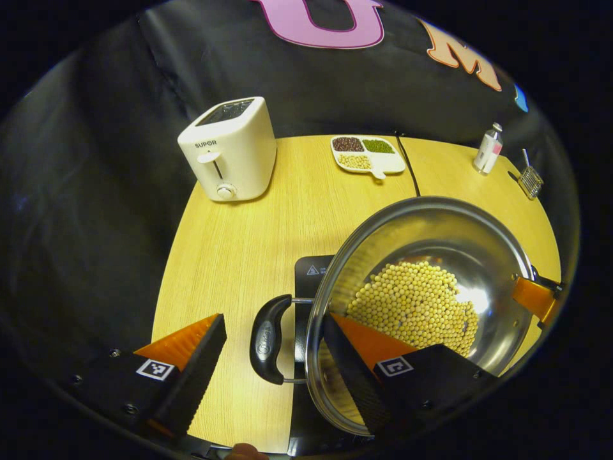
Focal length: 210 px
What's the distance to the point at (x=184, y=333) from the camera position? (Unit: centimetres) Answer in a sentence.
Answer:
Seen from the camera, the point at (x=184, y=333) lies at a depth of 9.4 centimetres.
Say the depth of the point at (x=162, y=286). (Unit: centimetres) Answer in a sentence.
Answer:
The distance from the camera to the point at (x=162, y=286) is 26.0 centimetres.
Estimate the distance between the camera and the point at (x=256, y=214). (Unit: centimetres) Answer in a sentence.
Answer:
The camera is separated from the point at (x=256, y=214) by 34.2 centimetres.
What's the depth of the point at (x=364, y=285) in this frame? (Unit: centimetres) Answer in a sentence.
Answer:
Seen from the camera, the point at (x=364, y=285) lies at a depth of 19.8 centimetres.
depth from camera for the point at (x=304, y=213)
(Unit: centimetres) Tell me briefly.
Answer:
The camera depth at the point at (x=304, y=213) is 34.1 centimetres.
The point at (x=195, y=281) — depth? (Unit: centimetres) Answer in a sentence.
Answer:
The range from the camera to the point at (x=195, y=281) is 26.8 centimetres.
How far apart, point to point, are the point at (x=304, y=213) and the point at (x=195, y=281)? (Unit: centimetres) Answer in a sentence.
Answer:
Going straight from the point at (x=304, y=213) to the point at (x=195, y=281) covers 21.7 centimetres.
the depth at the point at (x=380, y=134)? (Unit: centimetres) Answer in a sentence.
Answer:
The distance from the camera to the point at (x=380, y=134) is 51.8 centimetres.
